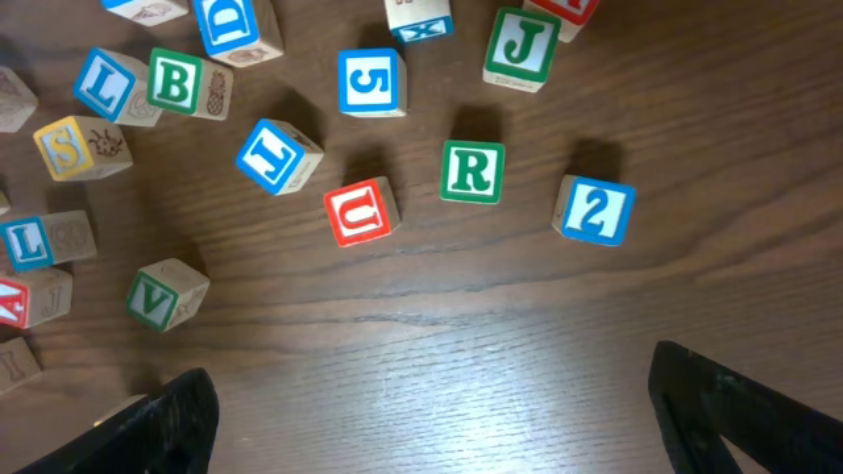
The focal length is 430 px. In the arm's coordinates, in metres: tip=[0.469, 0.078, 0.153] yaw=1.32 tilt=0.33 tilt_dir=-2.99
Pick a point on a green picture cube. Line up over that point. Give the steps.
Green picture cube: pixel (472, 158)
Spot straight below the gripper: (455, 261)
Offset right in the picture: about 0.009 m
Offset up in the picture: about 0.058 m
Picture right, in the arm's axes = (cos(yaw), sin(yaw)) = (cos(1.32), sin(1.32)) = (0.248, 0.969)
Picture up, in the arm's axes = (-sin(yaw), cos(yaw)) = (-0.969, 0.248)
Move = offset right * picture right + offset up * picture up = 0.009 * (0.248, 0.969) + 0.058 * (-0.969, 0.248) = (-0.054, 0.023) m
New position = tip + move = (0.469, 0.078) + (-0.054, 0.023) = (0.415, 0.101) m
Length of the move = sqrt((-0.054)^2 + 0.023^2) = 0.059 m
Lined up before the move (within 0.02 m)? 0.059 >= 0.02, so no
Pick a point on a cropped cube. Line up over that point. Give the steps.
Cropped cube: pixel (373, 67)
Spot straight below the gripper: (455, 261)
Offset right in the picture: about -0.039 m
Offset up in the picture: about 0.101 m
Picture right, in the arm's axes = (cos(yaw), sin(yaw)) = (cos(1.32), sin(1.32)) = (0.248, 0.969)
Picture up, in the arm's axes = (-sin(yaw), cos(yaw)) = (-0.969, 0.248)
Move = offset right * picture right + offset up * picture up = -0.039 * (0.248, 0.969) + 0.101 * (-0.969, 0.248) = (-0.108, -0.013) m
New position = tip + move = (0.469, 0.078) + (-0.108, -0.013) = (0.361, 0.065) m
Length of the move = sqrt((-0.108)^2 + (-0.013)^2) = 0.109 m
Lined up before the move (within 0.02 m)? 0.109 >= 0.02, so no
